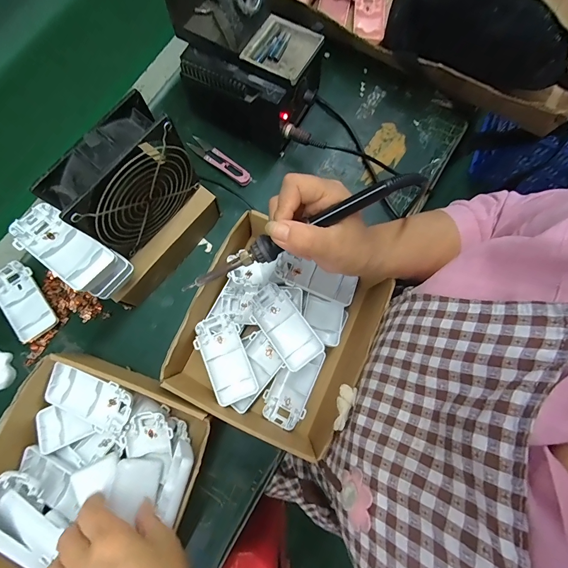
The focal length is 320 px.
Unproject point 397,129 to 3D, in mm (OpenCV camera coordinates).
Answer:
(160, -220, 465)

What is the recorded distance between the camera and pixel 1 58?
481 millimetres

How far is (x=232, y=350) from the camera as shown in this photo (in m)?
0.35

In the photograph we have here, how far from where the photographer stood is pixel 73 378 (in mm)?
332

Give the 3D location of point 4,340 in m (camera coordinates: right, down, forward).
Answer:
(-0.339, 0.068, 0.377)

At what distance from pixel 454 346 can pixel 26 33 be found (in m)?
0.73

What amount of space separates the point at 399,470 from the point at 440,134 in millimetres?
442

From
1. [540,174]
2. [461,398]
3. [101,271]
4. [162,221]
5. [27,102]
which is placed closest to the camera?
[461,398]

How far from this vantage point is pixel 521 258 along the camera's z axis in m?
0.24

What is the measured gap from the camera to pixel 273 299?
0.37 meters

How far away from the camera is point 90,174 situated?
0.820 ft

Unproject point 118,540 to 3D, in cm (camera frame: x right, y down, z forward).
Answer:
(-12.1, 18.8, 23.0)

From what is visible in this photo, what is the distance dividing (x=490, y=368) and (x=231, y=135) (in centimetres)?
41.0

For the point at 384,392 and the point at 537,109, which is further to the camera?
the point at 537,109

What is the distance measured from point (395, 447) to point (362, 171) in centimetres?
34.8

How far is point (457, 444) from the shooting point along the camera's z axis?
0.21 meters

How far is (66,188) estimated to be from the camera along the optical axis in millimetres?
257

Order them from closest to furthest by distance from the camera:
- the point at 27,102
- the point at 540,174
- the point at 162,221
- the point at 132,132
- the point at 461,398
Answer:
the point at 461,398 → the point at 132,132 → the point at 162,221 → the point at 27,102 → the point at 540,174

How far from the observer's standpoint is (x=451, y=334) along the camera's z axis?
0.818 feet

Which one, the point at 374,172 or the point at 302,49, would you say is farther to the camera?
the point at 374,172

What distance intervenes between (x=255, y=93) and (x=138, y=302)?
10.96 inches

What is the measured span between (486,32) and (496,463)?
1.702ft

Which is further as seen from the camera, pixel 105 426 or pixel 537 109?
pixel 537 109
